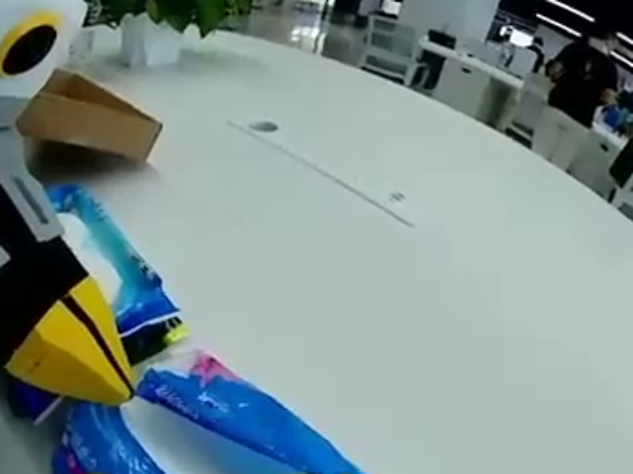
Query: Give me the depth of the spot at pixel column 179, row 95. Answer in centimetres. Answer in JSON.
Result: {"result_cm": 58.2}
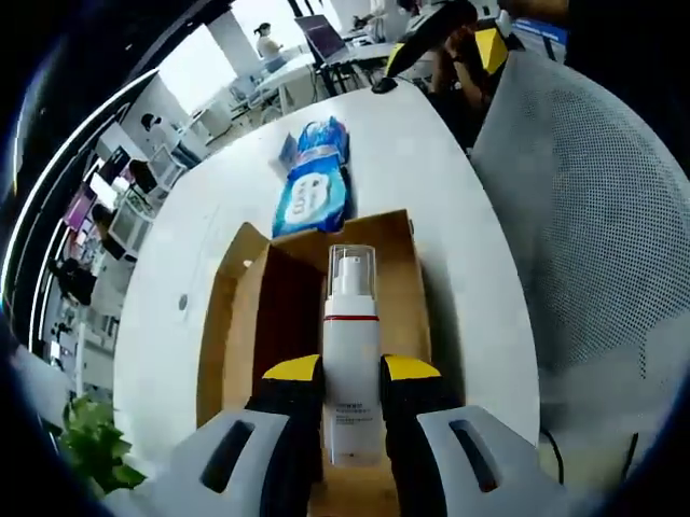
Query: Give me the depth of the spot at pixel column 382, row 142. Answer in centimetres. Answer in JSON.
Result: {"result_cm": 41.9}
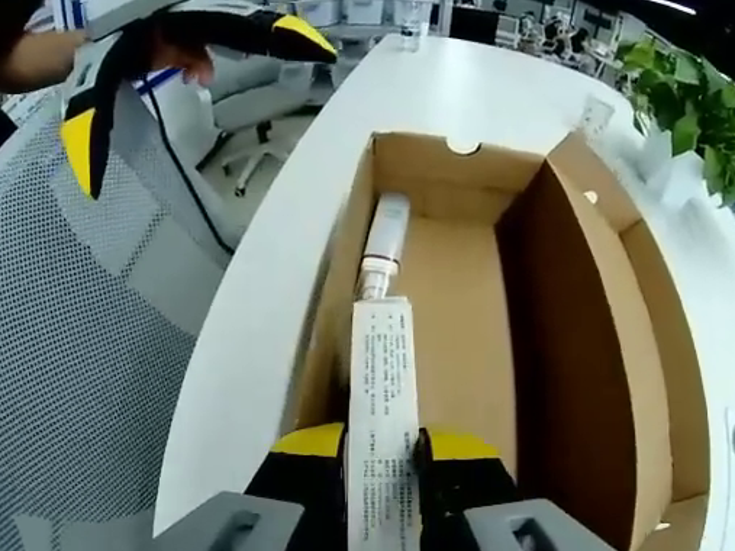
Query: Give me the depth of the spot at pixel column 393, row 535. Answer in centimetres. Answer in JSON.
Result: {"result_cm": 7.7}
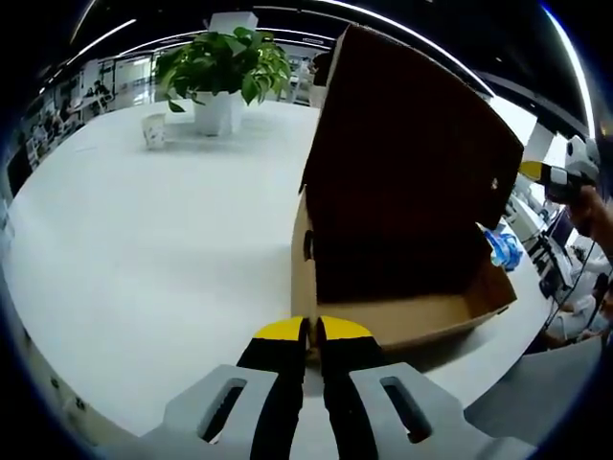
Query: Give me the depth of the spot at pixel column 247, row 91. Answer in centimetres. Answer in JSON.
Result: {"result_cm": 32.7}
